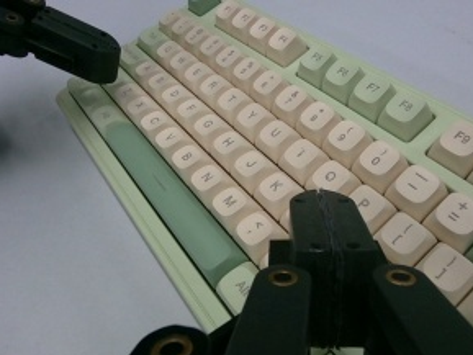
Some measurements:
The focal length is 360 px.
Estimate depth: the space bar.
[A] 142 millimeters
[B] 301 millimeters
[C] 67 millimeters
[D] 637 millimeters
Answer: [A]
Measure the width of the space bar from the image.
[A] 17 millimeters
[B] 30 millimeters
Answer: [A]
